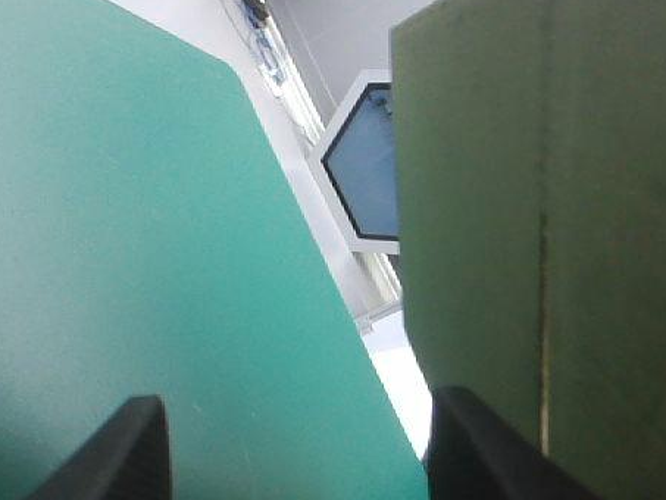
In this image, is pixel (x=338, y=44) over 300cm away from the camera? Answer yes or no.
no
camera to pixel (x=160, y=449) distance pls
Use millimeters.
Seen from the camera, pixel (x=160, y=449) lies at a depth of 112mm.
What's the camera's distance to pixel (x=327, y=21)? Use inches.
Pixel (x=327, y=21) has a depth from the camera of 50.3in.
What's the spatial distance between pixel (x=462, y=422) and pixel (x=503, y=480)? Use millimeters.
Measured in 3D, the distance from pixel (x=462, y=422) to pixel (x=503, y=480) is 15mm.
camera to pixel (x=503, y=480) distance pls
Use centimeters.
Along the camera's viewing axis, pixel (x=503, y=480) is 8.7cm out.
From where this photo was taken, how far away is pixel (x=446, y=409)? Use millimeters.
The z-distance from the camera to pixel (x=446, y=409) is 108mm.
